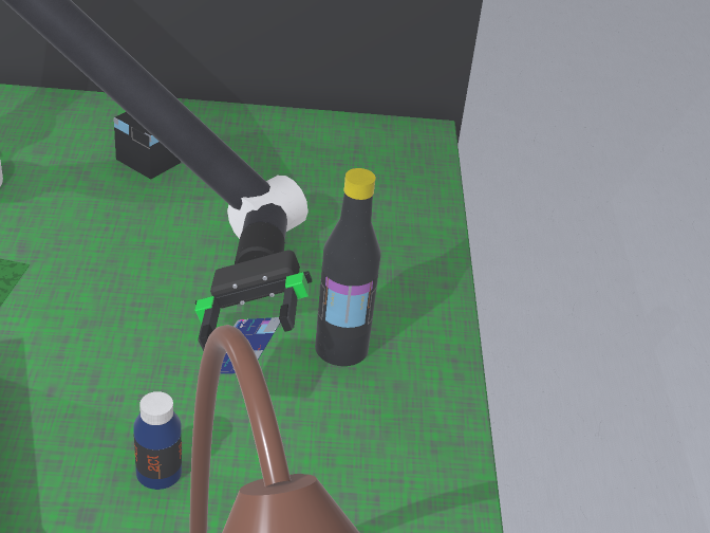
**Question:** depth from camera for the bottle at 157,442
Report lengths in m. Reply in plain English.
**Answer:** Depth: 1.01 m.

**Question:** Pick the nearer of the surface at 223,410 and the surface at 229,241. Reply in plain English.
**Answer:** That's the surface at 223,410.

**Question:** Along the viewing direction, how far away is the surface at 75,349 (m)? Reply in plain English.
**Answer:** Somewhere near 1.19 m.

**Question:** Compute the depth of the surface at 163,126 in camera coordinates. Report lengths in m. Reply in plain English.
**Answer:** Around 1.24 m.

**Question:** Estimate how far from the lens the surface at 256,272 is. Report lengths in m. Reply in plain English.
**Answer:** It's about 1.17 m away.

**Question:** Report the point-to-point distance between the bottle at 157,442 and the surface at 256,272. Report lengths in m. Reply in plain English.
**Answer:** Looks like 0.24 m.

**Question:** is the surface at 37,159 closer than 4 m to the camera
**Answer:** Yes.

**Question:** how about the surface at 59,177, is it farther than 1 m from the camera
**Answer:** Yes.

